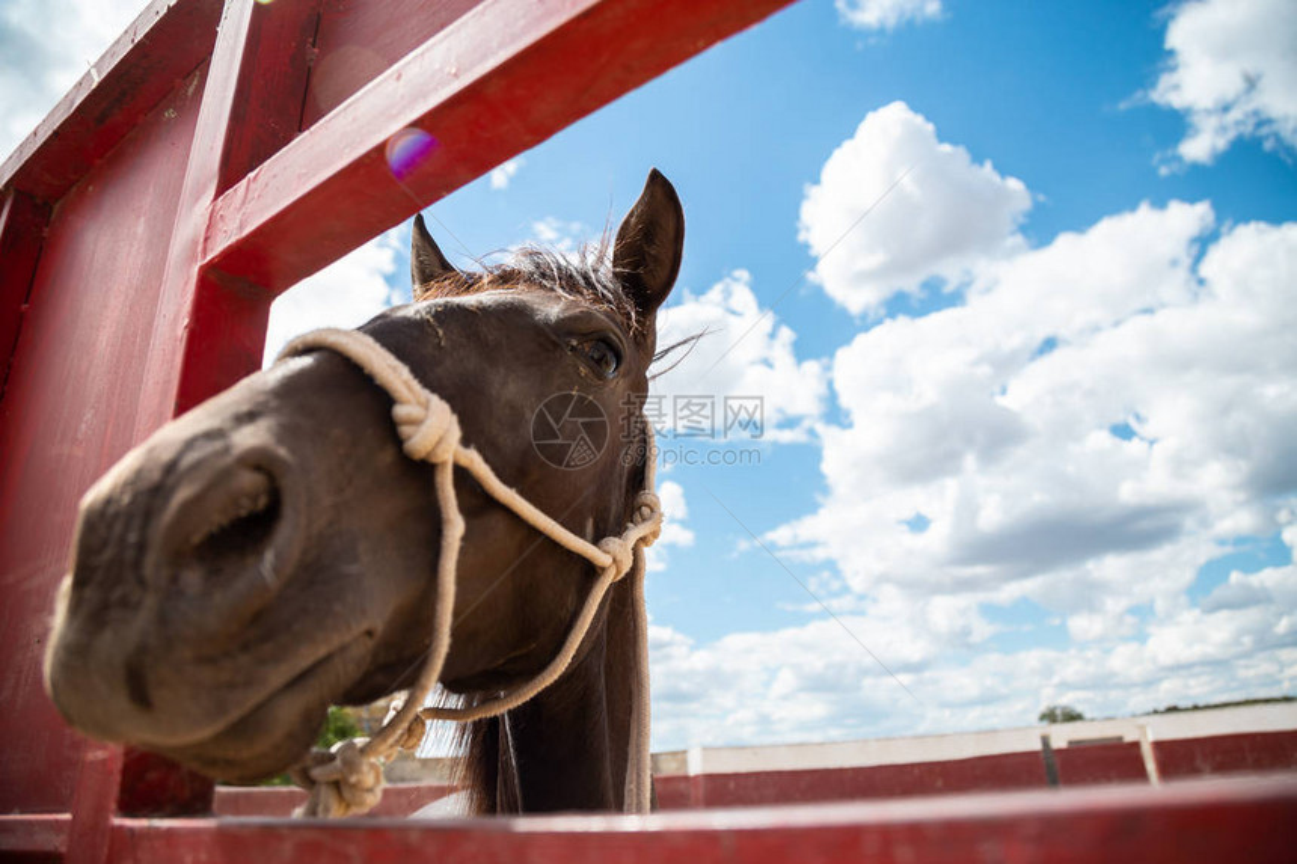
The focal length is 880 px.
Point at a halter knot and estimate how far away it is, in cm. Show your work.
Position in the image: (341, 781)
Edges: (297, 811), (382, 766)
Size in pixels = √((382 − 297)² + (811 − 766)²) = 96 px
Physical size ≈ 7.1 cm
Distance from the camera = focal length × physical size / size in pixels = 880 × 7.1 / 96 = 65.1 cm
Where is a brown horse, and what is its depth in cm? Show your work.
Position in the image: (353, 537)
Edges: (77, 727), (679, 266)
Size in pixels = √((679 − 77)² + (727 − 266)²) = 758 px
Physical size ≈ 57.3 cm
Distance from the camera = focal length × physical size / size in pixels = 880 × 57.3 / 758 = 66.5 cm
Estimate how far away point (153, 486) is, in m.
0.536
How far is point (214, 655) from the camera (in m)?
0.543
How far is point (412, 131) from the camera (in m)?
0.841
